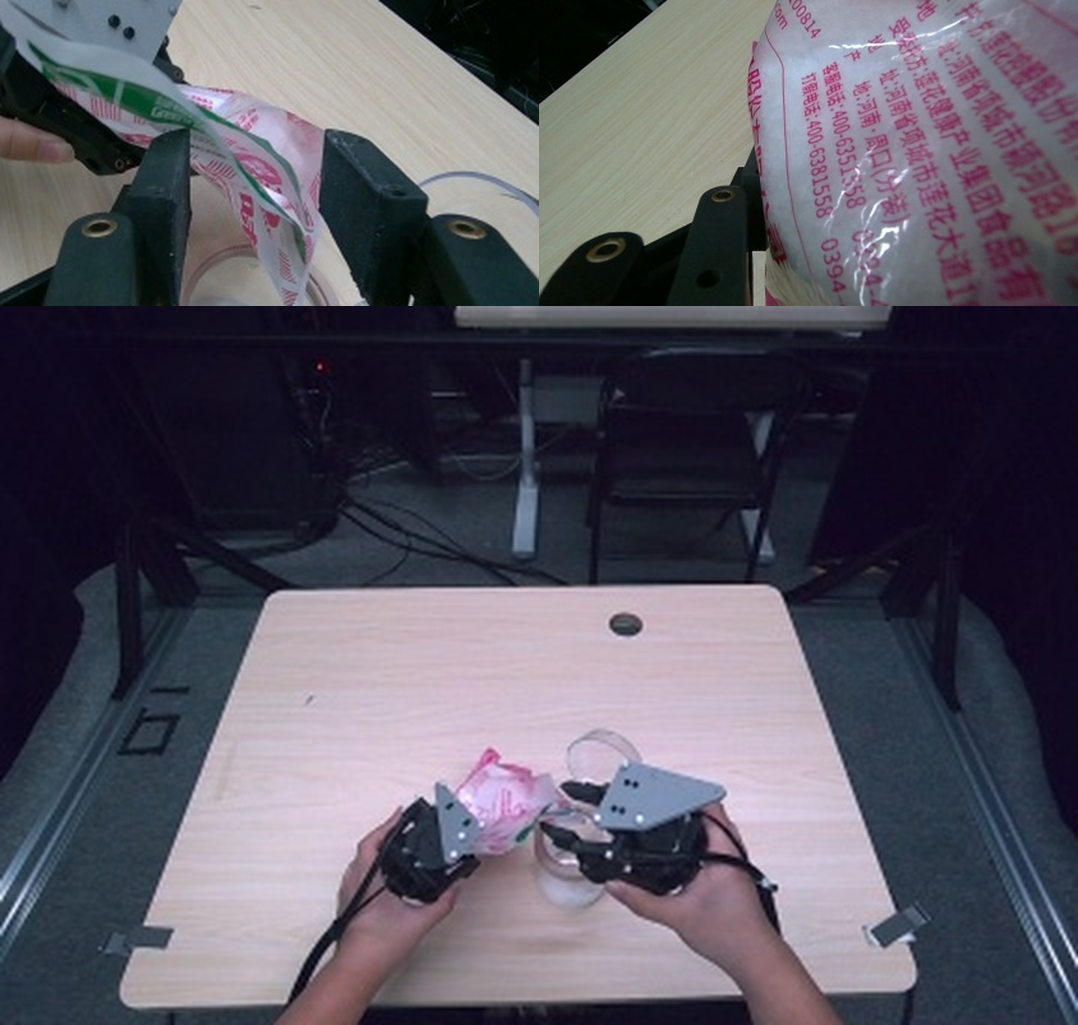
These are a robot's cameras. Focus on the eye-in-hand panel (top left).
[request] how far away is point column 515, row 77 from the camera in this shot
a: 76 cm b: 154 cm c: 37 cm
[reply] b: 154 cm
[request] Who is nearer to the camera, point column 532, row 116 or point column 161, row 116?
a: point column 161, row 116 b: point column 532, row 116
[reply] a: point column 161, row 116
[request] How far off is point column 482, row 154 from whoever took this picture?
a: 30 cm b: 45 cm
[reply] b: 45 cm
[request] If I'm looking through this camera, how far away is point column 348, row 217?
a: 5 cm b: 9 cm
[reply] b: 9 cm
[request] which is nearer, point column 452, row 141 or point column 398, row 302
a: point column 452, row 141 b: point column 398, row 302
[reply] b: point column 398, row 302
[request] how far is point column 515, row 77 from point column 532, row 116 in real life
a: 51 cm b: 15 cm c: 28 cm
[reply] c: 28 cm
